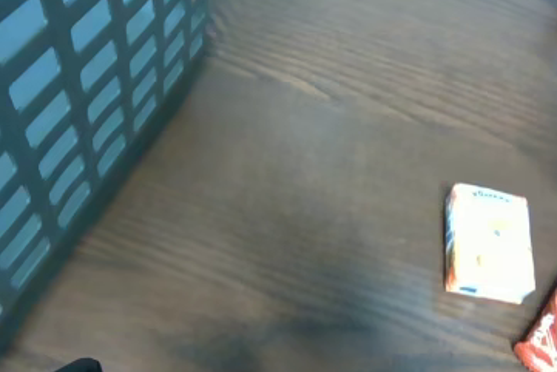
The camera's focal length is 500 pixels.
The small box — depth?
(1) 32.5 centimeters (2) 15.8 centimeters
(1) 32.5 centimeters
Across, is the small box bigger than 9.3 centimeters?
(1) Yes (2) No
(2) No
